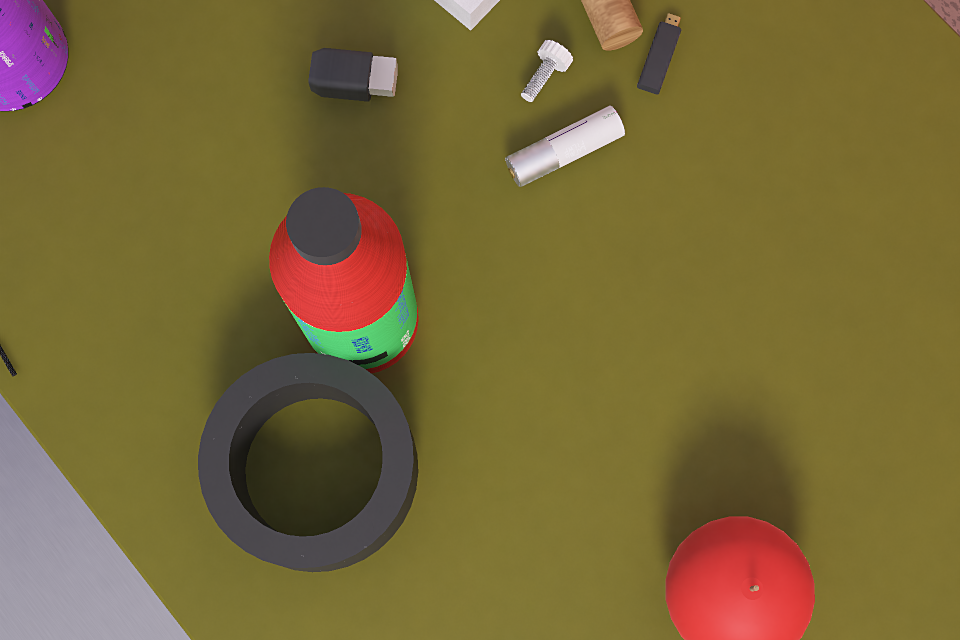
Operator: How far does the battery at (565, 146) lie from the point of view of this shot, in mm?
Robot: 741 millimeters.
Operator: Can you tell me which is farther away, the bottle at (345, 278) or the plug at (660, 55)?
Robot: The plug.
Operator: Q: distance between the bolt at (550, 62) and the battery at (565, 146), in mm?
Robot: 52 millimeters.
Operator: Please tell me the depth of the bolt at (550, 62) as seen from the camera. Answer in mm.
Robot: 757 millimeters.
